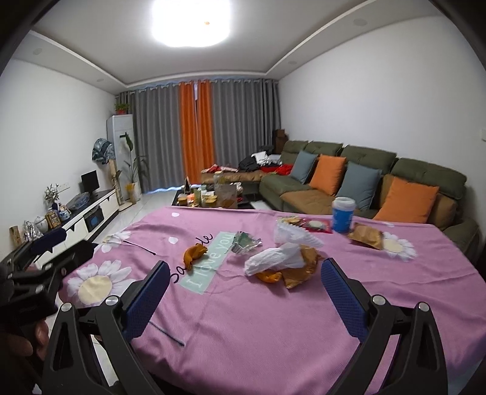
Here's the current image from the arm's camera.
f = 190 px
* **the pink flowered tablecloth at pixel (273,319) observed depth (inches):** 8
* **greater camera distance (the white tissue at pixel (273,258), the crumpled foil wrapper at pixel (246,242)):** crumpled foil wrapper
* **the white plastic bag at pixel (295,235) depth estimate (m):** 0.27
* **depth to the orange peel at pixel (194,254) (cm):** 33
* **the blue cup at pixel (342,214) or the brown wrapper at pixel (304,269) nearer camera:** brown wrapper
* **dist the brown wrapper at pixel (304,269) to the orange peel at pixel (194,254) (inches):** 8
